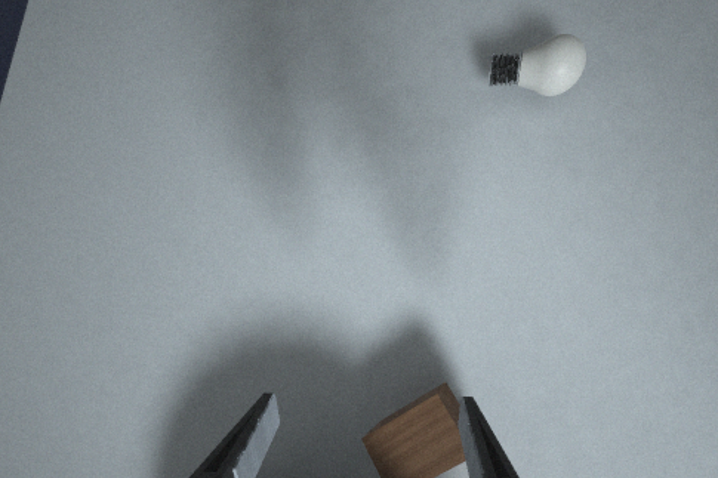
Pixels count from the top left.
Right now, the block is 1.5 in from the gripper tips.
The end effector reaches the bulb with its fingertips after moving 2.9 in to the right, 4.7 in up and 3.1 in forward.
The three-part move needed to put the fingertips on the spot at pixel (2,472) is 12.6 in to the left, 6.5 in down and 3.5 in forward.
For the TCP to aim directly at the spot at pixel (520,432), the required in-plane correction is 2.6 in to the right and 1.4 in down.
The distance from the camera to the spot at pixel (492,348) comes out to 5.6 in.
